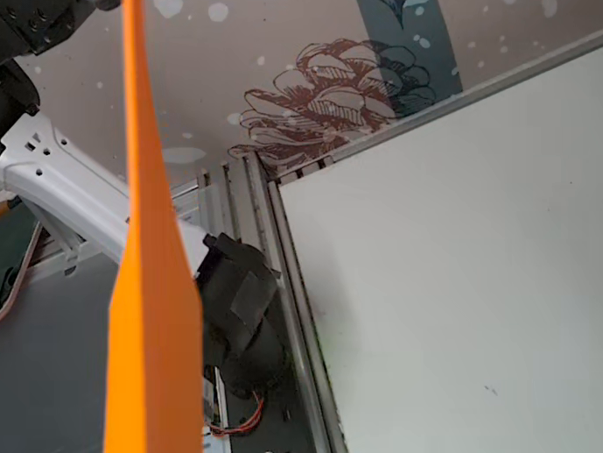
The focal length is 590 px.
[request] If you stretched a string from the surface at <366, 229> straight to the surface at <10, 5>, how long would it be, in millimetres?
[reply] Around 474 mm, point to point.
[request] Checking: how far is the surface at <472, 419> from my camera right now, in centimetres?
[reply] Estimated at 51.8 cm.
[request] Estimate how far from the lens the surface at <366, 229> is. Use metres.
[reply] Maybe 0.673 m.
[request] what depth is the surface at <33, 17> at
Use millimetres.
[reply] The camera is 254 mm from the surface at <33, 17>.
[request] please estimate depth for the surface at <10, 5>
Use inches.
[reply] It's about 10.0 in away.
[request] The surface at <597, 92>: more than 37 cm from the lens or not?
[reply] Yep
